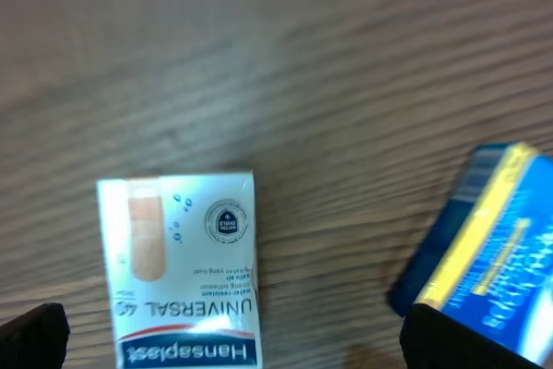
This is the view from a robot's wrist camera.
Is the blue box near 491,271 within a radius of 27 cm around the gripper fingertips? Yep.
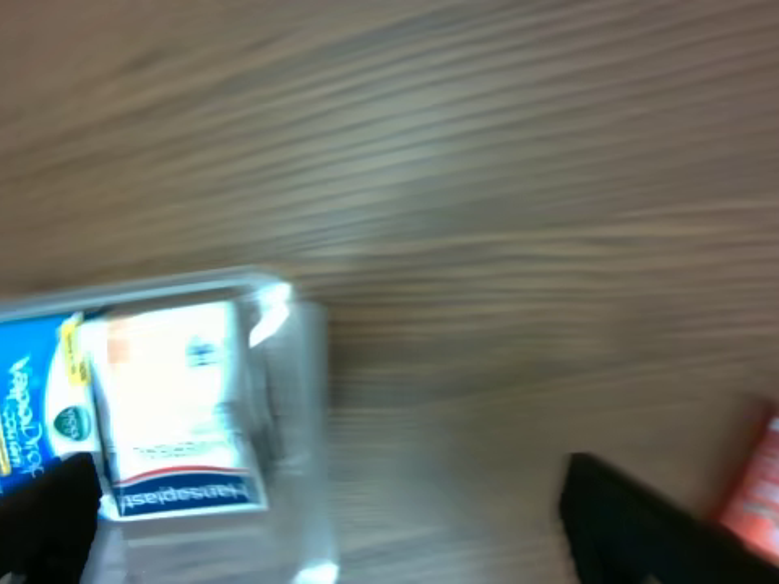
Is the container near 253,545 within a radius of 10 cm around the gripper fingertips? Nope.
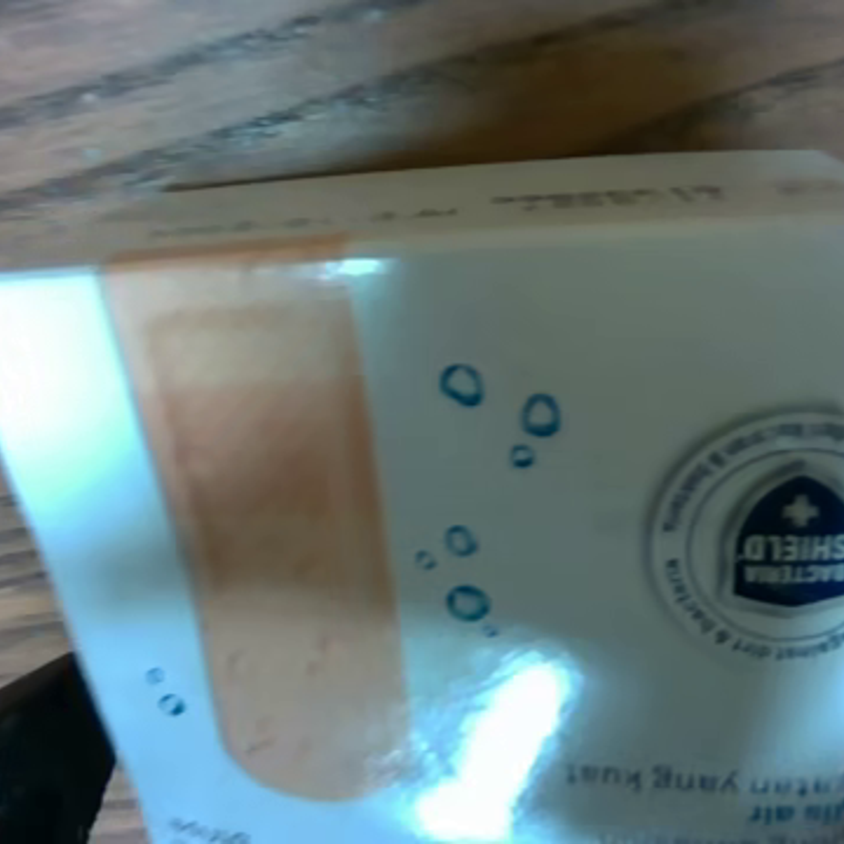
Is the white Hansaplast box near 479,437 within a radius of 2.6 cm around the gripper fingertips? Nope.
